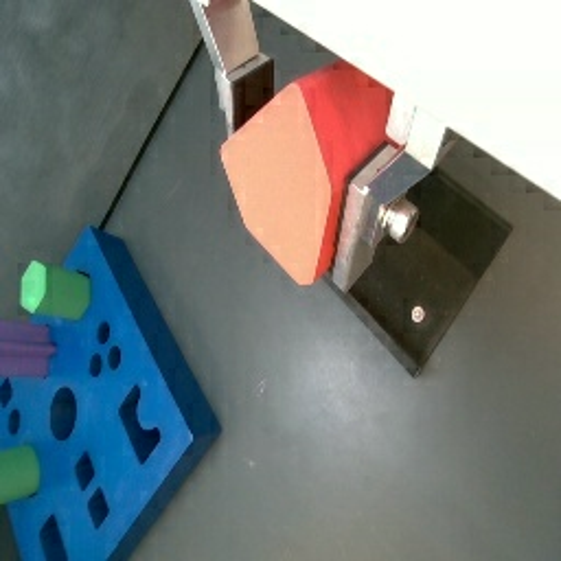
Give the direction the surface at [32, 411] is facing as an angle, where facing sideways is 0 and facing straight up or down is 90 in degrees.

89°.

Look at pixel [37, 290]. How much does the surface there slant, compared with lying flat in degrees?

1°.

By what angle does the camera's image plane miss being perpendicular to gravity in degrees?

24°.

